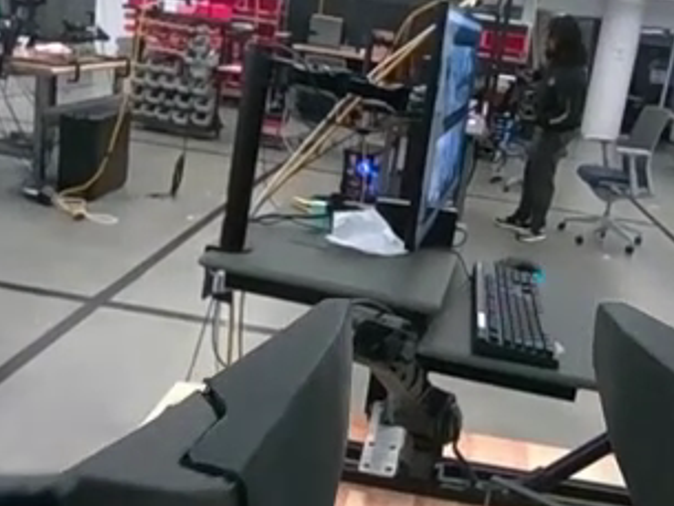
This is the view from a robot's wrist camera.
quick check: the surface at (x=447, y=12) or the surface at (x=14, y=162) closer to cam?
the surface at (x=447, y=12)
quick check: the surface at (x=5, y=485) or the surface at (x=628, y=409) closer to cam?
the surface at (x=5, y=485)
quick check: the surface at (x=151, y=460) or the surface at (x=597, y=36) closer to cam?
the surface at (x=151, y=460)
How much distance separates the camera from the surface at (x=195, y=208)? Round it.
488 centimetres
distance from the surface at (x=447, y=12) to the surface at (x=628, y=409)? Round it.
117 centimetres
In three-dimensional space, how far apart are the surface at (x=151, y=460) and the surface at (x=597, y=36)? Round it.
578 centimetres
